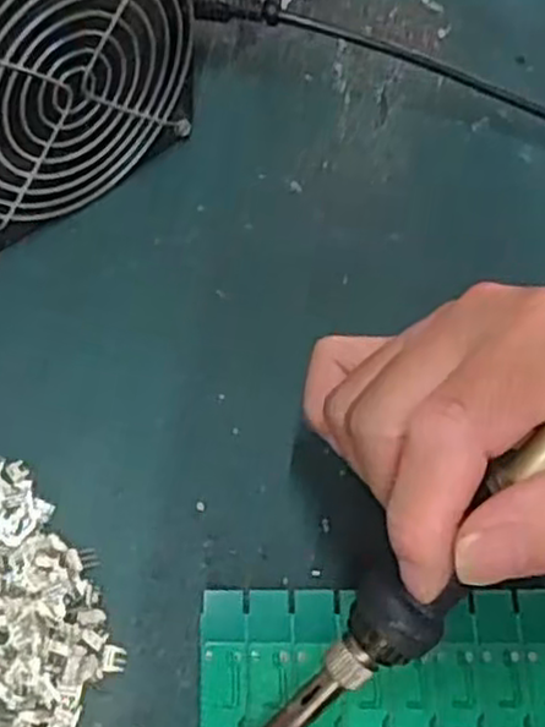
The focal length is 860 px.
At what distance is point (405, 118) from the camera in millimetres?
401

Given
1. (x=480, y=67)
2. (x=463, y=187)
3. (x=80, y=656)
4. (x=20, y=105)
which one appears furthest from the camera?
(x=480, y=67)

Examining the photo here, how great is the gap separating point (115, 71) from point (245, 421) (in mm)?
139

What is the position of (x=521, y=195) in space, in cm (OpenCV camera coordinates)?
(10.9, -7.5, 38.5)

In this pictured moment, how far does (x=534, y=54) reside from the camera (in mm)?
432

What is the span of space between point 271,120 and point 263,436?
6.26 inches

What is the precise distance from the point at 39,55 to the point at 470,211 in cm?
19.3

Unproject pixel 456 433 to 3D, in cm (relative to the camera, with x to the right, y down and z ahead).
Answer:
(4.1, 1.6, 19.9)

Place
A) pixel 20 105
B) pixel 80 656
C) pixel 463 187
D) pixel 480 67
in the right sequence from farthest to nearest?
pixel 480 67, pixel 463 187, pixel 20 105, pixel 80 656

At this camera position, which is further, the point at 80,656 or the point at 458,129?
the point at 458,129

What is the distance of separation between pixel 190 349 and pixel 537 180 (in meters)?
0.177

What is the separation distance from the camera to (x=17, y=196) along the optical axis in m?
0.324

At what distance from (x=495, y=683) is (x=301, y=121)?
25.2cm

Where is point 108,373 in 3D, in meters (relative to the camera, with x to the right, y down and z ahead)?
(-0.063, 0.004, 0.325)

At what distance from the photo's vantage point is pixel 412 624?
21.7cm

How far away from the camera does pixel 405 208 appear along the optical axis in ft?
1.245

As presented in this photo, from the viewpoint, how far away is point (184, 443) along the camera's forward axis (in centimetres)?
31.0

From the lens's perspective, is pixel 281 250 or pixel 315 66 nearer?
pixel 281 250

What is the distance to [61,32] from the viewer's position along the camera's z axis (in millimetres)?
286

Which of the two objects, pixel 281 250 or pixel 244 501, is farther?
pixel 281 250

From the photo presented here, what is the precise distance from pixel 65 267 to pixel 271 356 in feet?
0.299

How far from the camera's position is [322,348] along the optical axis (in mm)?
269

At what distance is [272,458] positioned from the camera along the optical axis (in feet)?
1.010
